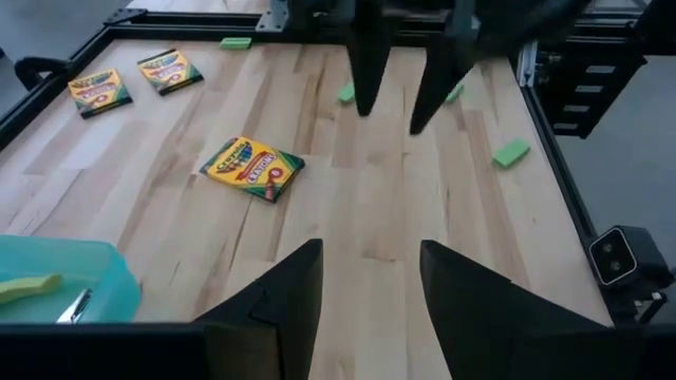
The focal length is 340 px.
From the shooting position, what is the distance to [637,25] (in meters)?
0.567

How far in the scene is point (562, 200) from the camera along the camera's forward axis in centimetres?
39.2

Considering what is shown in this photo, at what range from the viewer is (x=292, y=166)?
417 millimetres

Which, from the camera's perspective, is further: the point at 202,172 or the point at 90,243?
the point at 202,172

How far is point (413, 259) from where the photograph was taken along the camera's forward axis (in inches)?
13.75

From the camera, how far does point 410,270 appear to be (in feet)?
1.118

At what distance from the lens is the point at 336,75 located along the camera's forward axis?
554 millimetres

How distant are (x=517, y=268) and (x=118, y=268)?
1.216 feet

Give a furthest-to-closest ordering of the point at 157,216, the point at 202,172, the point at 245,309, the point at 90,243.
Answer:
the point at 202,172, the point at 157,216, the point at 90,243, the point at 245,309

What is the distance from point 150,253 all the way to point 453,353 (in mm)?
358

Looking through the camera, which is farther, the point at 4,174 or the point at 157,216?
the point at 4,174

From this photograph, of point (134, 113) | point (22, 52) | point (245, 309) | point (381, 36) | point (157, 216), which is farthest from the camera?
point (22, 52)

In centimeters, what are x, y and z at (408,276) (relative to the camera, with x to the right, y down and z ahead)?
(6.6, 8.2, 33.8)

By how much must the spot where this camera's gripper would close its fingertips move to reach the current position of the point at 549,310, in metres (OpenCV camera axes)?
(0.028, 0.003, -0.047)

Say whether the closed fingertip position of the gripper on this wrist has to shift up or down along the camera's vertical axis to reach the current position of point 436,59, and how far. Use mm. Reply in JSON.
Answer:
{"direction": "up", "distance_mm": 104}

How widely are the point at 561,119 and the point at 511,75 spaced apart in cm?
20.6

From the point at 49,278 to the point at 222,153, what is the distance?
0.217m

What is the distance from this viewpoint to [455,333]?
0.080 m

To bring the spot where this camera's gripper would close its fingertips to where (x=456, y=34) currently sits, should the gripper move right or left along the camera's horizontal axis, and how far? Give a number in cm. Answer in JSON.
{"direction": "right", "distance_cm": 5.8}

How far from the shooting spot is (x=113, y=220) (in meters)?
0.384

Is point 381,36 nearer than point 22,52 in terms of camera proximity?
Yes

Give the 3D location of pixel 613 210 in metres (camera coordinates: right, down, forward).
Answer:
(0.339, 0.022, 0.422)

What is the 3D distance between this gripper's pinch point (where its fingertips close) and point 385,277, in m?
0.239

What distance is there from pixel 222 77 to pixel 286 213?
301mm

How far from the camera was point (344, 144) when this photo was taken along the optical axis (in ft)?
1.490

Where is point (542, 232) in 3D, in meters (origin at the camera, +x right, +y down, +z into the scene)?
(0.217, 0.043, 0.366)

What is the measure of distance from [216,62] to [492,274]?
611mm
